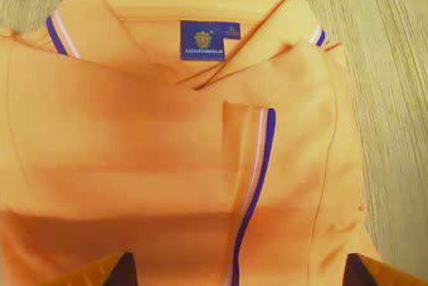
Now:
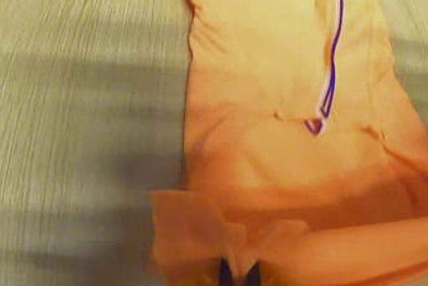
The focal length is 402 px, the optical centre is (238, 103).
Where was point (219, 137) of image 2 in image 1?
out of view
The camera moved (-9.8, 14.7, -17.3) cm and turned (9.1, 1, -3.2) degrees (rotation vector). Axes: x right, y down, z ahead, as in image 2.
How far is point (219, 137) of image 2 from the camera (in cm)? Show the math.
Match in image 1: out of view, so can't triangulate
Depth ≈ 29.5 cm
